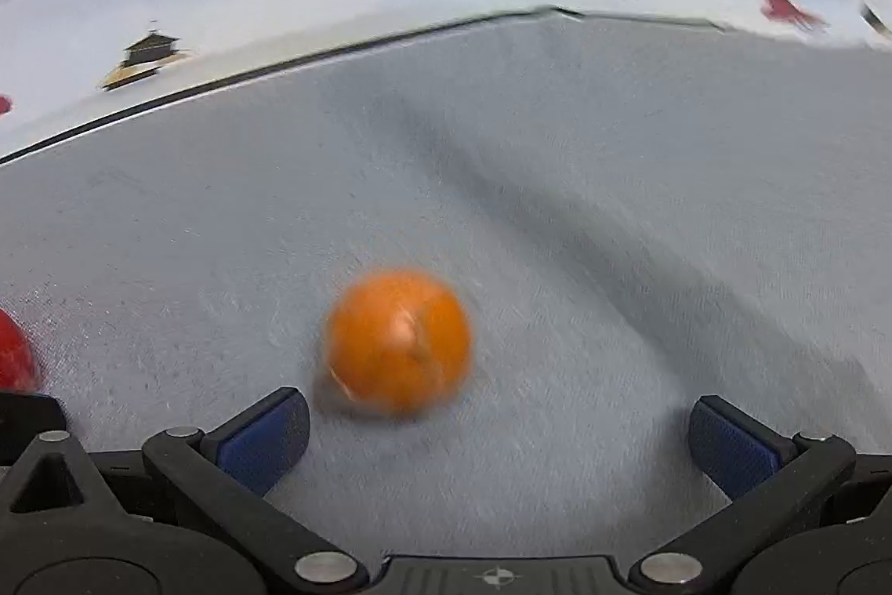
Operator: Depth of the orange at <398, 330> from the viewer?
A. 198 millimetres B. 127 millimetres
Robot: B
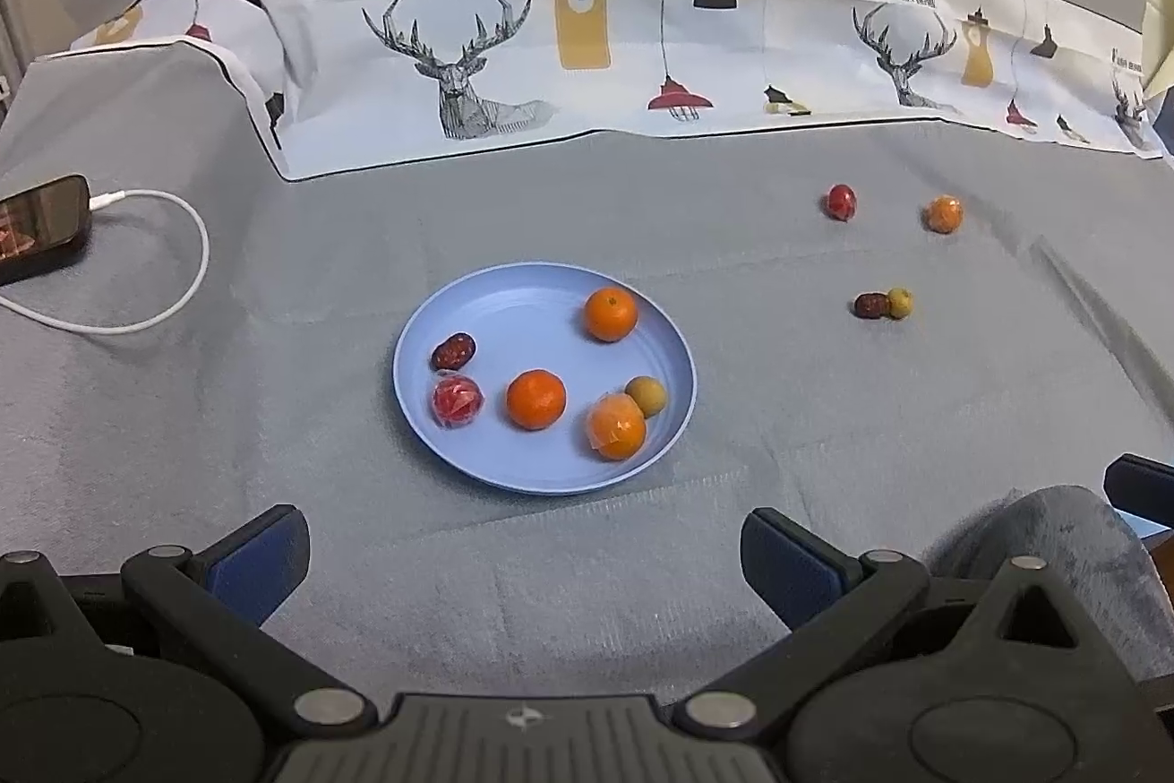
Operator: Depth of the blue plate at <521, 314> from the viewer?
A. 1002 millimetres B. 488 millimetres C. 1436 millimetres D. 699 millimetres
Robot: B
